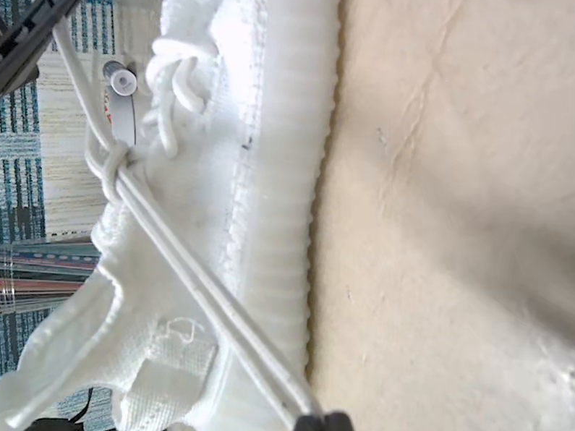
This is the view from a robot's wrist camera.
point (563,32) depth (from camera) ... 8.7 cm
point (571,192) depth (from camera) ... 9.0 cm
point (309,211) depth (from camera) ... 17.8 cm
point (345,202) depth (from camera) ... 16.6 cm
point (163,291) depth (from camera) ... 18.0 cm
